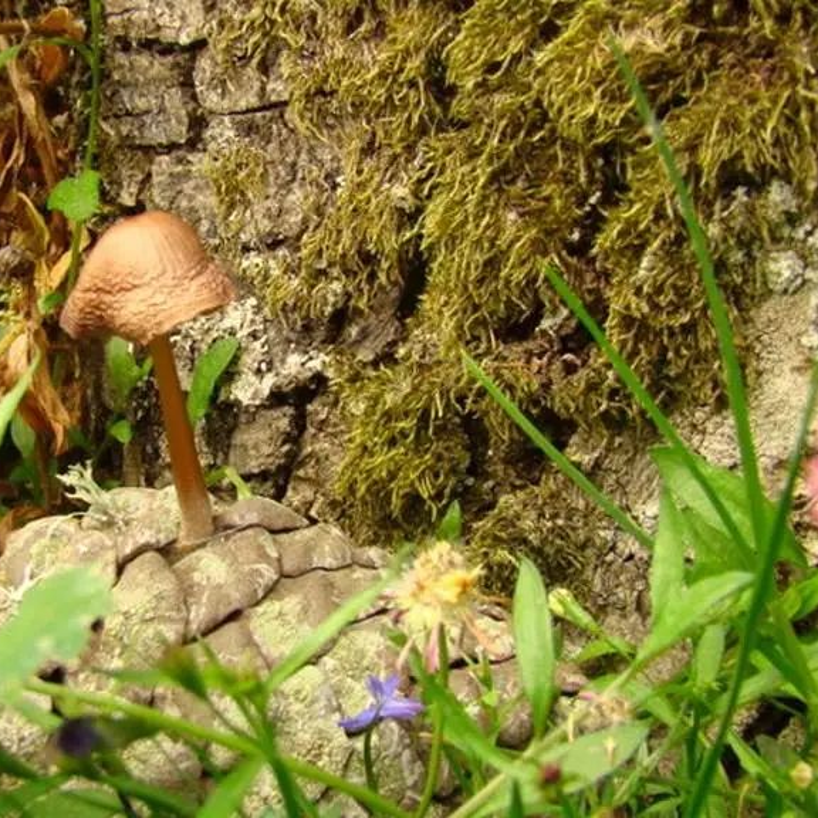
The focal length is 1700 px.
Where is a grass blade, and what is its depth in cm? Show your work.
Pixel: (557, 456)
Opposite edges: (463, 352), (651, 547)
Size in the image = √((651 − 463)² + (547 − 352)²) = 271 px
Physical size ≈ 3.1 cm
Depth = focal length × physical size ÷ size in the image = 1700 × 3.1 ÷ 271 = 19.4 cm
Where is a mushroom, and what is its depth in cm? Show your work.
Pixel: (145, 313)
Opposite edges: (131, 217), (198, 540)
Size in the image = √((198 − 131)² + (540 − 217)²) = 330 px
Physical size ≈ 4.4 cm
Depth = focal length × physical size ÷ size in the image = 1700 × 4.4 ÷ 330 = 22.7 cm
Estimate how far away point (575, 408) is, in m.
0.238
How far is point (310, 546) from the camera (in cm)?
24.2
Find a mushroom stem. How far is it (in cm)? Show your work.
Pixel: (182, 449)
Opposite edges: (159, 335), (199, 540)
Size in the image = √((199 − 159)² + (540 − 335)²) = 209 px
Physical size ≈ 3.0 cm
Depth = focal length × physical size ÷ size in the image = 1700 × 3.0 ÷ 209 = 24.4 cm
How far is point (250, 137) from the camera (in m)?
0.266
